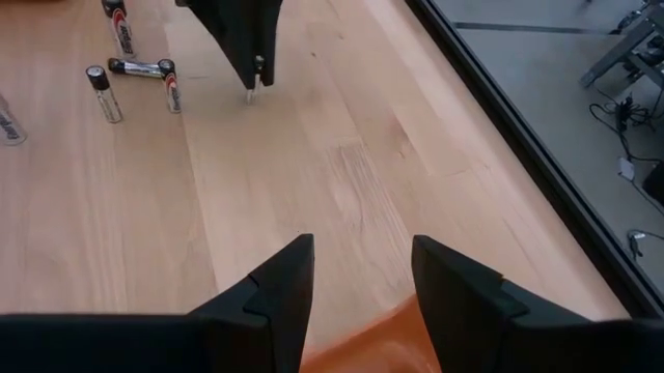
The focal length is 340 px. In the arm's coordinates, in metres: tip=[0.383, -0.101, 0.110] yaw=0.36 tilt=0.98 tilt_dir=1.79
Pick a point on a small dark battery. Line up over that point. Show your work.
Small dark battery: at (167, 65)
Spot straight below the gripper: (313, 321)
Error right in the image ≈ -0.110 m
Error up in the image ≈ 0.140 m
Image right, in the arm's axes = (cos(yaw), sin(yaw)) = (cos(0.36), sin(0.36)) = (0.936, 0.352)
Image up, in the arm's axes = (-sin(yaw), cos(yaw)) = (-0.352, 0.936)
Move = error right · image right + error up · image up = -0.110 · (0.936, 0.352) + 0.140 · (-0.352, 0.936) = (-0.152, 0.092) m
Target = tip + move = (0.383, -0.101) + (-0.152, 0.092) = (0.231, -0.009) m
Length of the move = √((-0.152)² + 0.092²) = 0.178 m
Lined up already (within 0.02 m)? 0.178 ≥ 0.02, so no
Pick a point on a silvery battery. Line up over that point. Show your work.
Silvery battery: at (12, 133)
Spot straight below the gripper: (313, 321)
Error right in the image ≈ -0.188 m
Error up in the image ≈ 0.091 m
Image right, in the arm's axes = (cos(yaw), sin(yaw)) = (cos(0.36), sin(0.36)) = (0.936, 0.352)
Image up, in the arm's axes = (-sin(yaw), cos(yaw)) = (-0.352, 0.936)
Move = error right · image right + error up · image up = -0.188 · (0.936, 0.352) + 0.091 · (-0.352, 0.936) = (-0.208, 0.019) m
Target = tip + move = (0.383, -0.101) + (-0.208, 0.019) = (0.175, -0.082) m
Length of the move = √((-0.208)² + 0.019²) = 0.209 m
Lined up already (within 0.02 m)? 0.209 ≥ 0.02, so no
